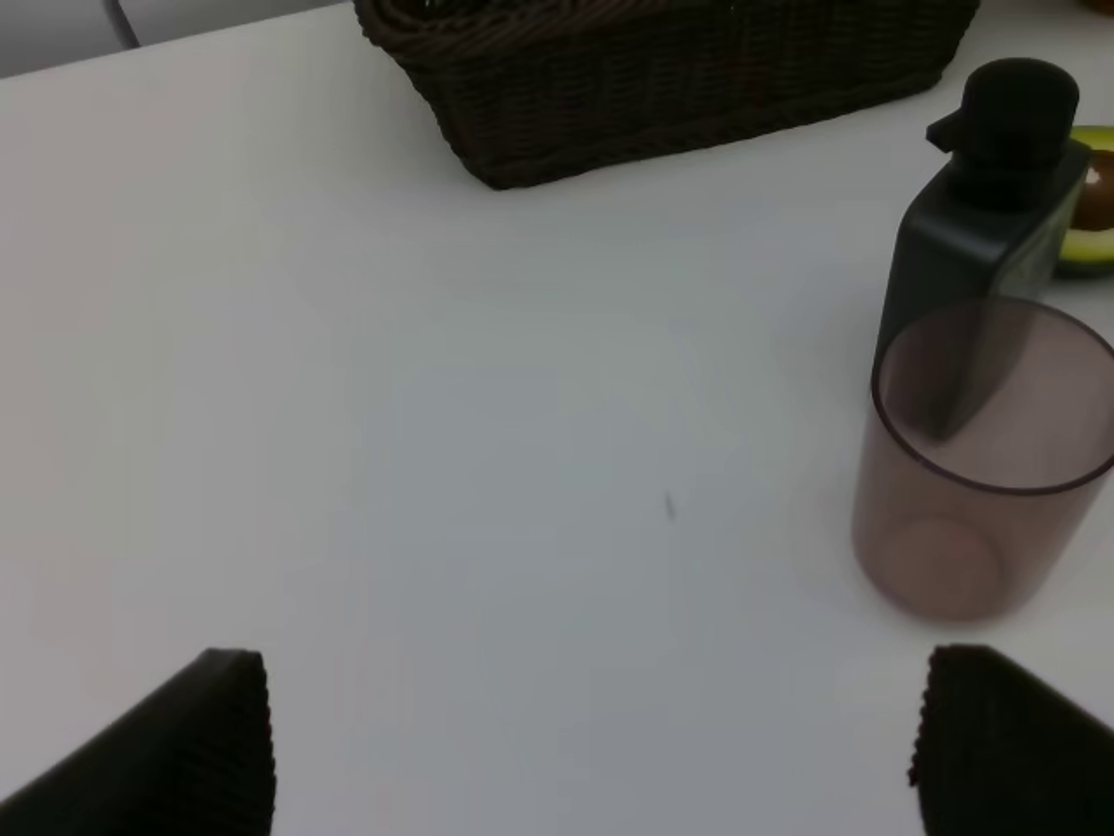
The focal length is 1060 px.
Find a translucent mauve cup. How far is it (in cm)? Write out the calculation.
Pixel: (987, 453)
Edge pixels: (966, 619), (1009, 300)
Size in pixels = √((1009 - 966)² + (619 - 300)²) = 322 px
True size ≈ 10.6 cm
Distance from the camera = focal length · true size / size in pixels = 1060 · 10.6 / 322 = 34.9 cm
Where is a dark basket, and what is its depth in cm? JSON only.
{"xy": [543, 91], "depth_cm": 46.2}
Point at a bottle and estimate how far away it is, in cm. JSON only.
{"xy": [984, 230], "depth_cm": 33.8}
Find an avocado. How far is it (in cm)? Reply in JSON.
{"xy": [1088, 244], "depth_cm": 41.9}
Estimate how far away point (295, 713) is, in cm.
36.1
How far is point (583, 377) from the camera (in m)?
0.436
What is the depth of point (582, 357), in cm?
44.2
